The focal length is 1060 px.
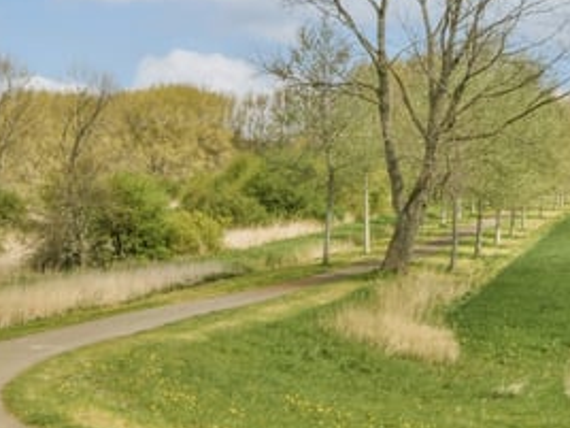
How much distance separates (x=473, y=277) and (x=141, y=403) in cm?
2609

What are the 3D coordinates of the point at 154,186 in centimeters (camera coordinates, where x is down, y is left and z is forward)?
(-110, 514, 4191)

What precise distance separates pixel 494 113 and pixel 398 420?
3191cm

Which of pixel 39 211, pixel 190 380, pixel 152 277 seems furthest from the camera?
pixel 39 211

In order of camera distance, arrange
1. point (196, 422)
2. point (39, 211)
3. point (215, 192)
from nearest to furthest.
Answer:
point (196, 422), point (39, 211), point (215, 192)

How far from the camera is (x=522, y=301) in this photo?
34232mm

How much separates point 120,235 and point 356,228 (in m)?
28.9

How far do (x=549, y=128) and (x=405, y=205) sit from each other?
1789 cm

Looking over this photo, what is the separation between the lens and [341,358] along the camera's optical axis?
24.2 meters

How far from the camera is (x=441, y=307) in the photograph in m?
33.8

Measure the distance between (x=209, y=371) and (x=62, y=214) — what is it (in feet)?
65.9

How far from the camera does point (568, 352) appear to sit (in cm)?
2619

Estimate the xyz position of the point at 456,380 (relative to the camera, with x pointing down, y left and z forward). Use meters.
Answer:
(3.61, -3.74, 23.18)

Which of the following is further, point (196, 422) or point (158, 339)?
point (158, 339)

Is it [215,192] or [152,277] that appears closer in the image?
[152,277]

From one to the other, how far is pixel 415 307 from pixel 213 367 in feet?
38.3

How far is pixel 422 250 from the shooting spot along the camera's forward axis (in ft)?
178

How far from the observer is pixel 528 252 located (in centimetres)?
5454

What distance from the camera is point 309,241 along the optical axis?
53927 millimetres

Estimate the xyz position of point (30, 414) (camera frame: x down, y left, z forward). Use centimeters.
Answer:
(295, 376, 1595)

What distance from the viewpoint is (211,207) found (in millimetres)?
60185

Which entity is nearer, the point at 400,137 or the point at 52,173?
the point at 52,173

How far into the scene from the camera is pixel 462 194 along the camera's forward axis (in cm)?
4542
